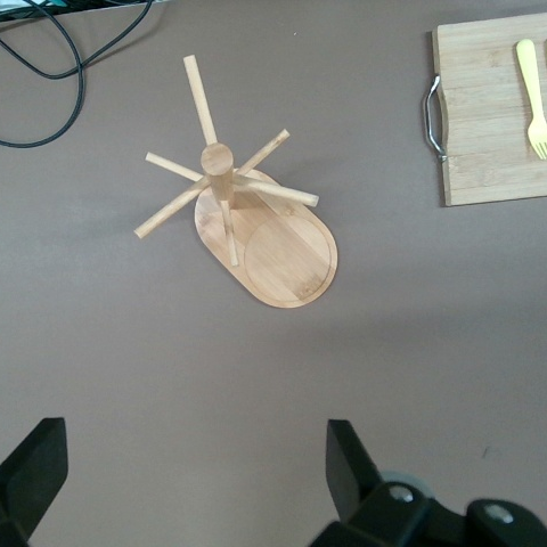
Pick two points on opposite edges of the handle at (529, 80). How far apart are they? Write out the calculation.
Physical span ≈ 9.9 cm
Opposite edges: (524, 40), (535, 116)
Span in pixels = √((535 - 524)² + (116 - 40)²) = 77 px
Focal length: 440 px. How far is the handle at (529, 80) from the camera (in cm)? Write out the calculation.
Distance from the camera = focal length · physical span / span in pixels = 440 · 9.9 / 77 = 56.6 cm
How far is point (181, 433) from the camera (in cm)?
63.8
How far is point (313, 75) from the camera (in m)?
0.605
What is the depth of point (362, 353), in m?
0.627
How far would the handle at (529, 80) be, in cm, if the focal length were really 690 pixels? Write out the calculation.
Distance from the camera = focal length · physical span / span in pixels = 690 · 9.9 / 77 = 88.7 cm
